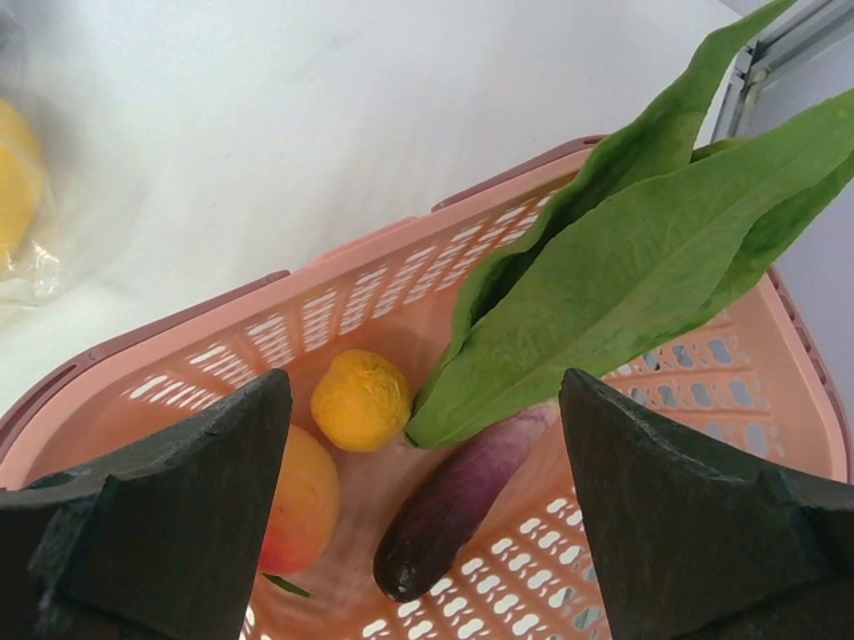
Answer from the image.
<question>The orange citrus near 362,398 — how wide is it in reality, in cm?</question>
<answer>about 5 cm</answer>
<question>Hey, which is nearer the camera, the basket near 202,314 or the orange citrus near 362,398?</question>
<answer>the basket</answer>
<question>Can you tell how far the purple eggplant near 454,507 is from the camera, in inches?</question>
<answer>about 12 in</answer>
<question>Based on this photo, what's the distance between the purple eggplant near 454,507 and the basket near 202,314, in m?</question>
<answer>about 0.20 m</answer>
